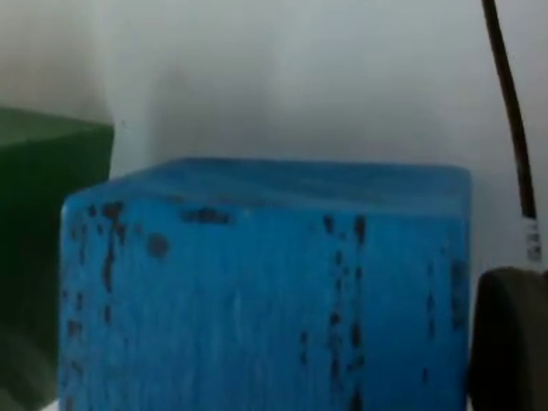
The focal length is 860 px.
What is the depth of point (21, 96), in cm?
16.7
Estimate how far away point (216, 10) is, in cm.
15.5
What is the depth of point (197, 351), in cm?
10.0
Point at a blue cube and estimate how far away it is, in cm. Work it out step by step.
Pixel: (230, 285)
Endpoints: (61, 285), (468, 285)
Span in pixels = 468 - 61 = 407 px
Actual span ≈ 4.8 cm
Distance from the camera = focal length × actual span / span in pixels = 860 × 4.8 / 407 = 10.1 cm
